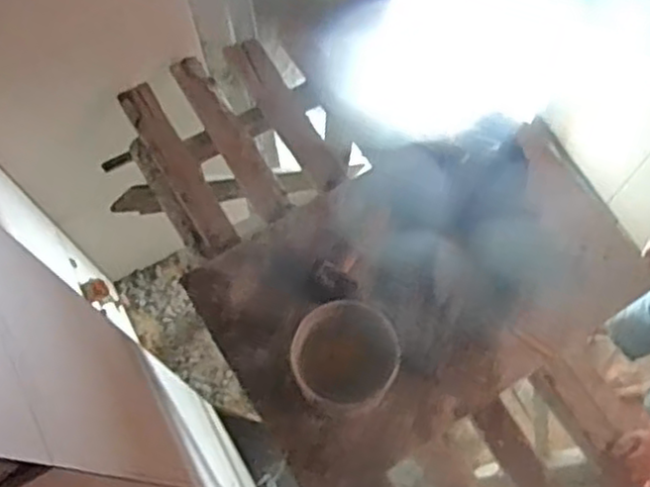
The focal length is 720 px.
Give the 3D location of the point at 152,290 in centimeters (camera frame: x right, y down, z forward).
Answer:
(-57.7, 15.7, 241.7)

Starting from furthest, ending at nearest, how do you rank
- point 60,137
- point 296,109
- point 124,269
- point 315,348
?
point 124,269, point 60,137, point 296,109, point 315,348

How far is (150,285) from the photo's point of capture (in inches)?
95.03

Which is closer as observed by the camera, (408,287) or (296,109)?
(408,287)

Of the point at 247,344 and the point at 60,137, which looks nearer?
the point at 247,344

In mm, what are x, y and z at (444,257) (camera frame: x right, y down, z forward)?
(230, 28, 1382)

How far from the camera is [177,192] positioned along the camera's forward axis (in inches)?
58.95

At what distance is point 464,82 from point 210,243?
1579mm

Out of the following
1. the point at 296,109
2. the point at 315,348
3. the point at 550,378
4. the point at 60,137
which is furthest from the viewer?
the point at 60,137

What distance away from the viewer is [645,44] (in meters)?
2.231

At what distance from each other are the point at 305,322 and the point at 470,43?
68.65 inches

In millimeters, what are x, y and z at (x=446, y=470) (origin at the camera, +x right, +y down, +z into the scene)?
(221, 415, 1307)

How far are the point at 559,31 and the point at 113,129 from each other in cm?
149.3

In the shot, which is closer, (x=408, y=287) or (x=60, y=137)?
(x=408, y=287)

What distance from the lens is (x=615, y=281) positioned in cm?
142.2

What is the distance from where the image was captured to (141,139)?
157.0 cm

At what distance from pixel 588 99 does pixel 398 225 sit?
1.373 meters

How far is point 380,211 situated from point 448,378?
350 millimetres

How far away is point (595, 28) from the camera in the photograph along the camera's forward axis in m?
2.305

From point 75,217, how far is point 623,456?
151.7 centimetres

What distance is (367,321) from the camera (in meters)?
1.255

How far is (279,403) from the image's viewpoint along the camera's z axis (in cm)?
129.8

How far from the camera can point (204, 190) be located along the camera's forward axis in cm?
148.8
